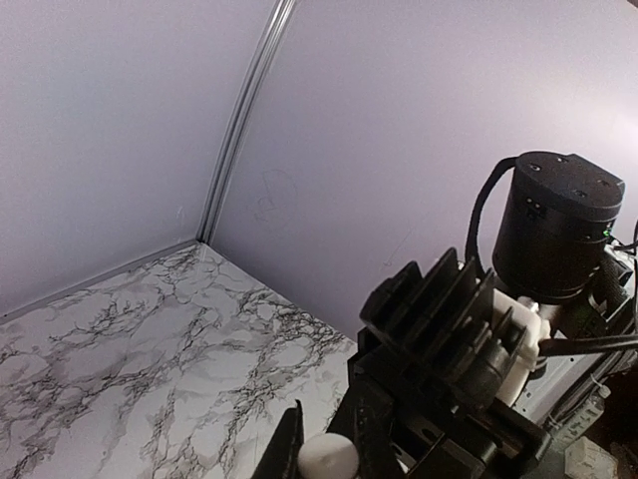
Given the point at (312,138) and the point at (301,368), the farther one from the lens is the point at (312,138).
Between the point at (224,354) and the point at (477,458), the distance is twenty inches.
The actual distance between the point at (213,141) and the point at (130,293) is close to fifteen inches.
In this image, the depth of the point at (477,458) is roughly four inches.
